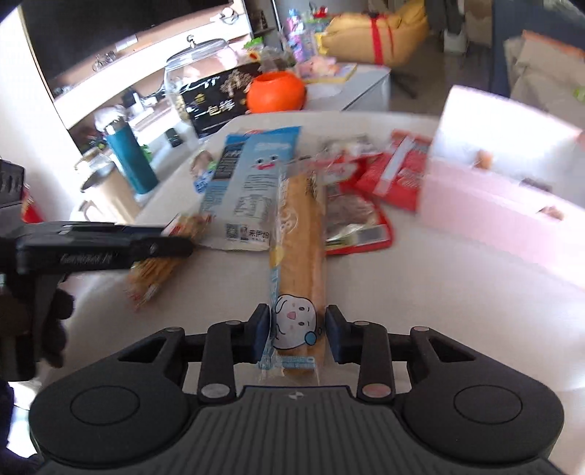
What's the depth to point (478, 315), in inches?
About 6.1 inches
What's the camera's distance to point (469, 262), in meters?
About 0.181 meters
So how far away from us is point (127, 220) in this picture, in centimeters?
About 45.6 centimeters
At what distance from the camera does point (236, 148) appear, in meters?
About 0.277 meters
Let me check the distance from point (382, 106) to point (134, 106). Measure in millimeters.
About 1755 millimeters
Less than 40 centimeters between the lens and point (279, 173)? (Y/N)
Y
